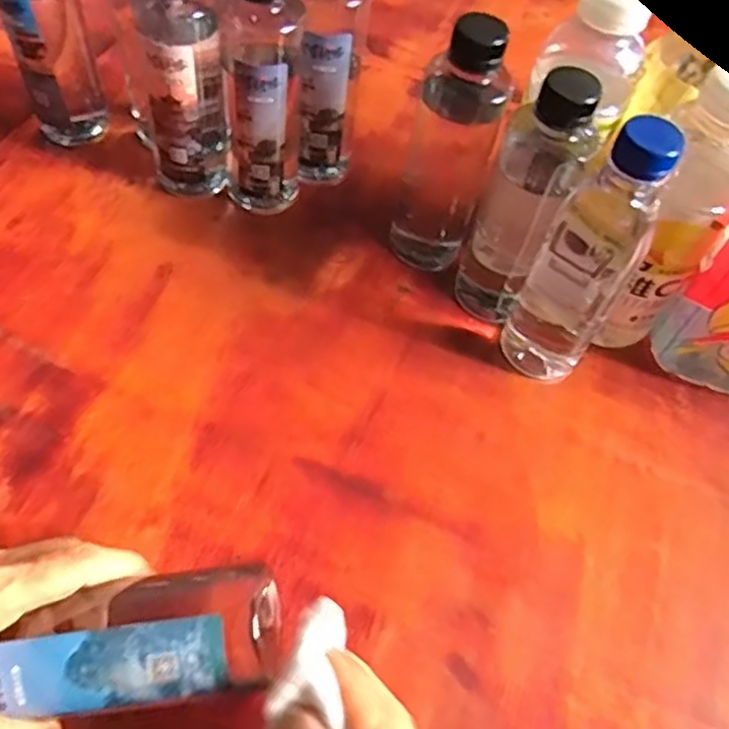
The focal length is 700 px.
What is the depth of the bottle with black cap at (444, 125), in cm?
46.0
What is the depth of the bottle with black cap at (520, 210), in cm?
44.2
